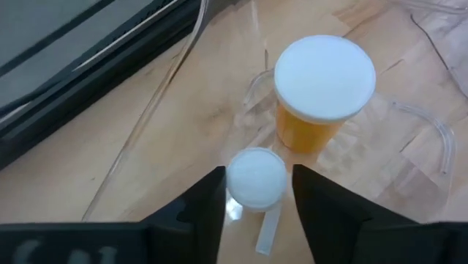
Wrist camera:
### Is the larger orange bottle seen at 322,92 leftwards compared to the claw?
no

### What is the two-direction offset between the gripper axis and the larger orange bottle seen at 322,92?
right: 30 millimeters, up: 36 millimeters

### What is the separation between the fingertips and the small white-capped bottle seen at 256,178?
~4 millimeters

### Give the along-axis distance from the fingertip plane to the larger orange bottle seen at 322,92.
~13 millimeters

